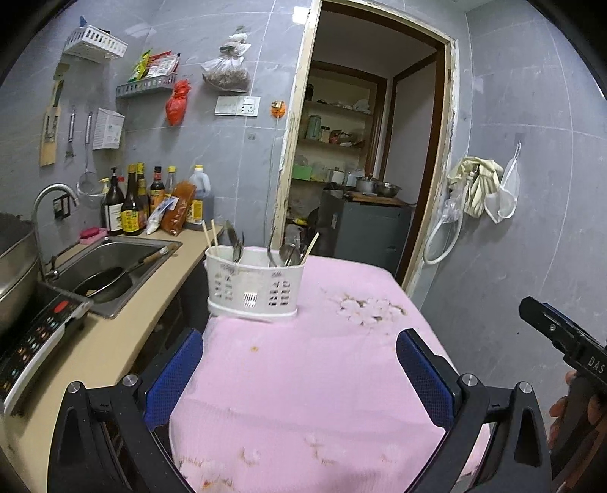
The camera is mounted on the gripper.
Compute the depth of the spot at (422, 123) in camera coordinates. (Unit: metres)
In this image, the depth of the spot at (422, 123) is roughly 1.23 m.
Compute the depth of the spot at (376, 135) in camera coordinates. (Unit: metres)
In this image, the depth of the spot at (376, 135) is roughly 1.86 m.
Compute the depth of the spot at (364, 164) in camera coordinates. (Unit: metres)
In this image, the depth of the spot at (364, 164) is roughly 2.05 m.
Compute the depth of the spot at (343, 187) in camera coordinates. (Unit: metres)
In this image, the depth of the spot at (343, 187) is roughly 2.00 m.
